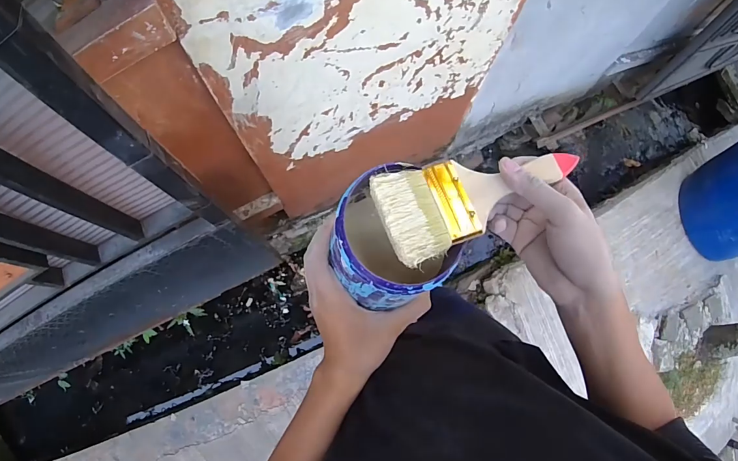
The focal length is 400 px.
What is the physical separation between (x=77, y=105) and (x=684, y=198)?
2.137 m

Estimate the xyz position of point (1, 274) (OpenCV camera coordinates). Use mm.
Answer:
(-575, 62, 429)

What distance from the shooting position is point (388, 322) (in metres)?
0.381

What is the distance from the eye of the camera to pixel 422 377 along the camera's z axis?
0.364m

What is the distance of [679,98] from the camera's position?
200.9cm

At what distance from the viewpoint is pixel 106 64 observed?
37.4cm

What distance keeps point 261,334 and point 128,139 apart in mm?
1431

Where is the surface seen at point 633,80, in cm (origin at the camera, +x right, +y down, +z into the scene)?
(144.5, -82.9, 173.2)

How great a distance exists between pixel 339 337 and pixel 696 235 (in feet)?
6.071

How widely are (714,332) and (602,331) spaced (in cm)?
145.9

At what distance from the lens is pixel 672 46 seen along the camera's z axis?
4.401ft

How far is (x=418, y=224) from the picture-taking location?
306 millimetres

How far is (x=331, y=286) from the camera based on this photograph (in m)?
0.361

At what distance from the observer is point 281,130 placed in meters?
0.804

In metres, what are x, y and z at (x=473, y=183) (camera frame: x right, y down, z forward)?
(0.085, -0.039, 0.318)

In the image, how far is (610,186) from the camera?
188.0cm
